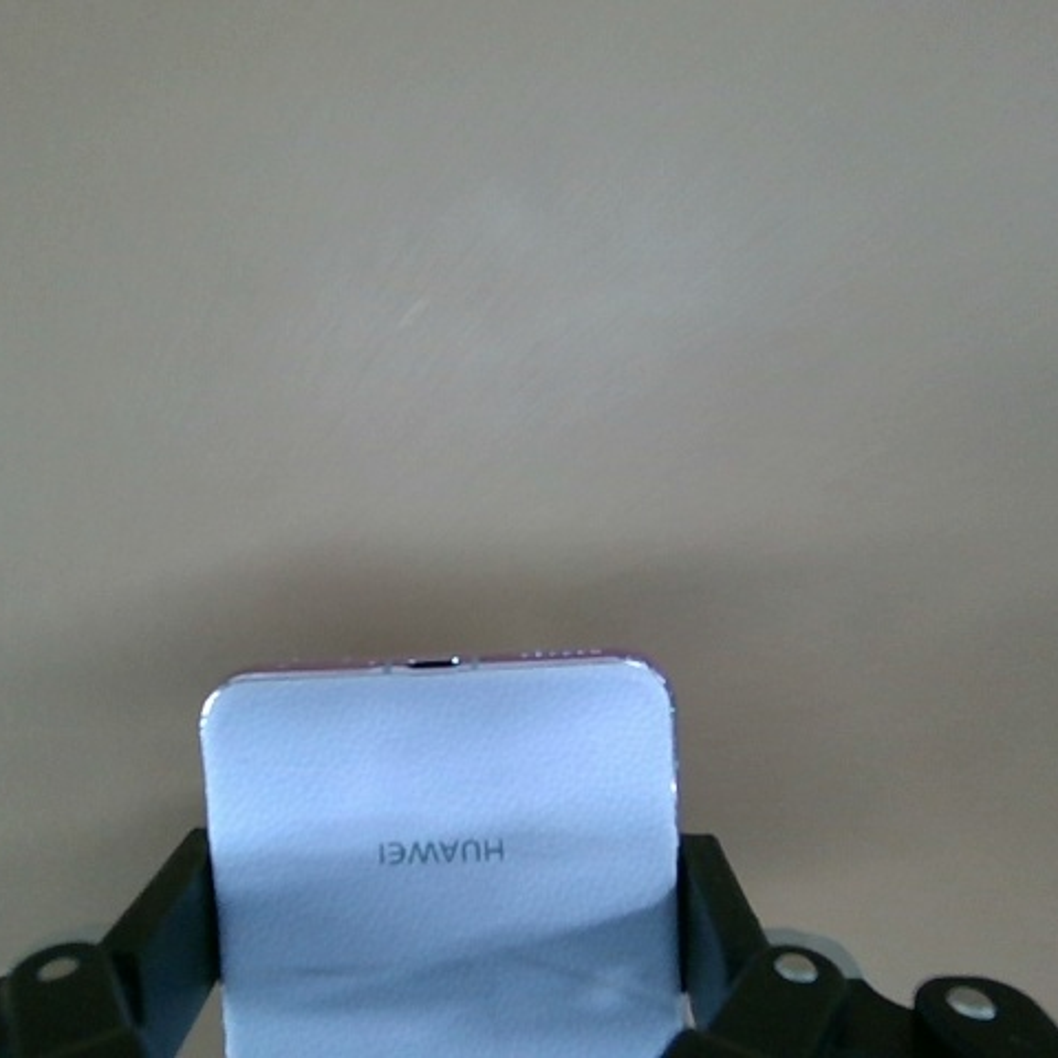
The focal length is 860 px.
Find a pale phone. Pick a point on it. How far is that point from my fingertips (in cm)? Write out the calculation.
Where the fingertips would meet: at (453, 861), depth ≈ 16.4 cm
Pale phone: at (444, 832), depth ≈ 13.3 cm
Forward = object depth - fingertip depth = 13.3 - 16.4 = -3.1 cm
Right of the fingertips ≈ 0.1 cm
Down from the fingertips ≈ -1.7 cm
Straight-line distance = √(forward² + right² + down²) = √((-3.1)² + 0.1² + (-1.7)²) = 3.5 cm
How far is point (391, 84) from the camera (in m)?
0.21
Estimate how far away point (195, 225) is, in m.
0.21
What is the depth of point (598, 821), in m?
0.13
